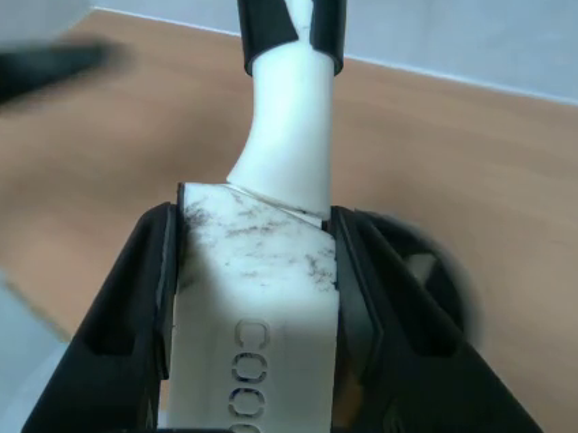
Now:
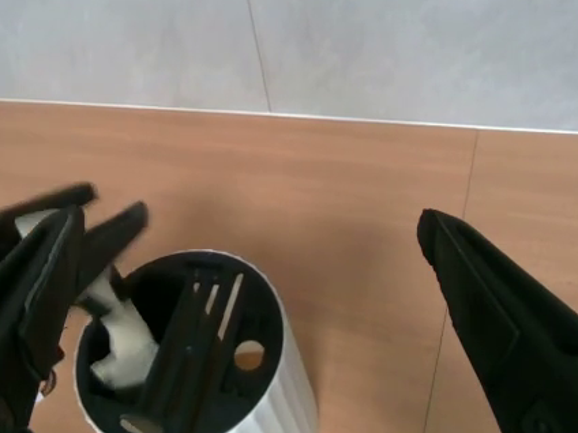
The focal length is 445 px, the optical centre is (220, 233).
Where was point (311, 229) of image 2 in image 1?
[447, 208]
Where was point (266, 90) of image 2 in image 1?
[417, 43]
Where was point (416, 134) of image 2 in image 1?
out of view
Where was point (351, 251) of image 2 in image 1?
[493, 242]
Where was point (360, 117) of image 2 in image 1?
[527, 91]
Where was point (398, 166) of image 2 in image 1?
[566, 156]
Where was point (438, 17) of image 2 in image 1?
out of view
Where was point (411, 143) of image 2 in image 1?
out of view
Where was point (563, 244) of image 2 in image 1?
out of view
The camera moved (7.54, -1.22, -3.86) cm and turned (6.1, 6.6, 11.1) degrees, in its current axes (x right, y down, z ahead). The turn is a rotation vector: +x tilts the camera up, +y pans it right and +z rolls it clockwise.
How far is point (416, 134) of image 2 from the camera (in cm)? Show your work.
Same point in image 1: out of view, so can't triangulate
Depth by eye ~ 60.4 cm
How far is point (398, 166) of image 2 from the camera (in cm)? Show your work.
Same point in image 1: (566, 156)
Lens distortion: too large to triangulate
Depth by eye ~ 57.2 cm
